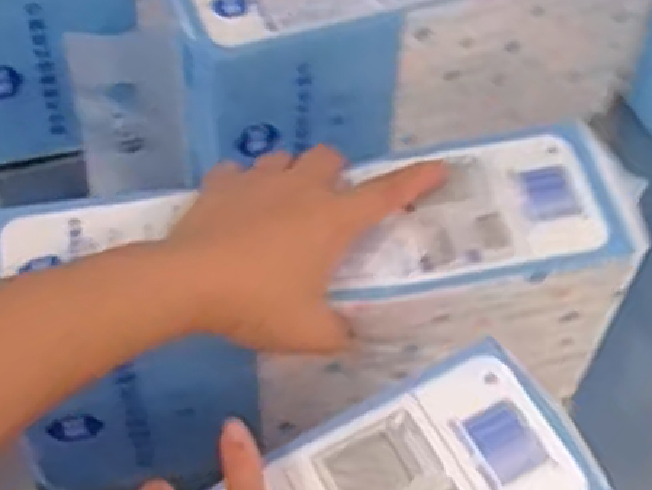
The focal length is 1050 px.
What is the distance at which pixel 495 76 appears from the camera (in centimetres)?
70.3

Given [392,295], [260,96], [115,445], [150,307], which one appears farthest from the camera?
[260,96]

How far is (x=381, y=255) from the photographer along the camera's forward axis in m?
0.51

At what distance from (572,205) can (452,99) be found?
0.19 meters

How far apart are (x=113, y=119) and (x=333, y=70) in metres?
0.14

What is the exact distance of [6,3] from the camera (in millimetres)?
637

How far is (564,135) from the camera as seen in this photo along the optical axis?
55.8 centimetres

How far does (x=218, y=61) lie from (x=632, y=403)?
1.795 ft

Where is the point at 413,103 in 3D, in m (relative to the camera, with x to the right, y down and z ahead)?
(0.058, -0.094, 0.695)

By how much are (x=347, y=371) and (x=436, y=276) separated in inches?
2.93

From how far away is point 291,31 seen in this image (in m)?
0.61

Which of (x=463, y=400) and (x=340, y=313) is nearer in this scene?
(x=463, y=400)

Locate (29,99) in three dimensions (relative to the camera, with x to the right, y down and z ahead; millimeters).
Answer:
(-200, -98, 699)

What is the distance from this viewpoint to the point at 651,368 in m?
0.94

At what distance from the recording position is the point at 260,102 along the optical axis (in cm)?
63.9

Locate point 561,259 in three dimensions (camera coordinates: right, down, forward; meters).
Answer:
(0.115, 0.007, 0.519)

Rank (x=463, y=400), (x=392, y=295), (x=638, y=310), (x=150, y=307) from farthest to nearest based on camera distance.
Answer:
(x=638, y=310), (x=392, y=295), (x=463, y=400), (x=150, y=307)

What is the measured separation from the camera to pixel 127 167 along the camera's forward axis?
0.70m

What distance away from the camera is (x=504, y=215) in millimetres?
529

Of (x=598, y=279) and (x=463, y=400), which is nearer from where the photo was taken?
(x=463, y=400)

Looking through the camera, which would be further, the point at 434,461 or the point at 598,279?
the point at 598,279

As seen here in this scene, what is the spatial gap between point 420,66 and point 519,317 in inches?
7.89

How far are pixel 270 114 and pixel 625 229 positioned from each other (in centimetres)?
23.1
